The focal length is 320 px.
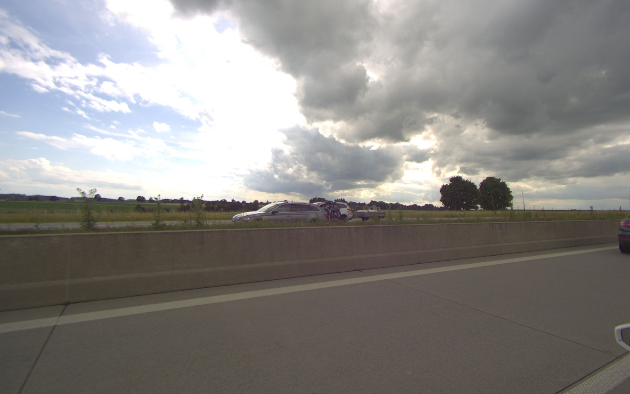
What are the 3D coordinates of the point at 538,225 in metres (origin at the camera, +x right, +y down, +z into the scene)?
(7.59, 0.87, 11.09)

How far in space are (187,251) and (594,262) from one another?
9.65 metres

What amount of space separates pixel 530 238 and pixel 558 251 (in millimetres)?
941

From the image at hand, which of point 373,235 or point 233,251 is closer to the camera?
point 233,251

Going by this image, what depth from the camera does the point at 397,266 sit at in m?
7.08

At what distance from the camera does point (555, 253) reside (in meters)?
9.36

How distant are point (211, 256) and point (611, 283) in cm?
736

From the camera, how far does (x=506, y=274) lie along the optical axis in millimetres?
6578

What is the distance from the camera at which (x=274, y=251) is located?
19.9ft

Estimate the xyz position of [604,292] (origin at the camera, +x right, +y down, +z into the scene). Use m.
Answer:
(4.77, 1.49, 5.36)

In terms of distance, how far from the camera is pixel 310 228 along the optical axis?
6.58 meters

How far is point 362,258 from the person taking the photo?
7064 millimetres

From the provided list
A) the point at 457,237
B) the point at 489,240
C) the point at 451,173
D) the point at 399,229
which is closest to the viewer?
the point at 399,229

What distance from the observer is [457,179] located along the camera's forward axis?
188 feet

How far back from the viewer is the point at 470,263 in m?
7.61

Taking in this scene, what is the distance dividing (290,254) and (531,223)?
29.5ft

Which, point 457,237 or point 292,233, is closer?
point 292,233

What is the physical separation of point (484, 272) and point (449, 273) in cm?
77

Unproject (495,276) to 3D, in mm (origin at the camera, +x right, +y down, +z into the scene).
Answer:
(3489, 1452, 6320)

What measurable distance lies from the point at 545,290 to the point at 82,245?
7.34 m

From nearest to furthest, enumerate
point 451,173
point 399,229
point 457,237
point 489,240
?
point 399,229
point 457,237
point 489,240
point 451,173

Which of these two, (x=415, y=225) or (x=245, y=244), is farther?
(x=415, y=225)

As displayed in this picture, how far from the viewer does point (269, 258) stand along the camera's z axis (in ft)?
19.6
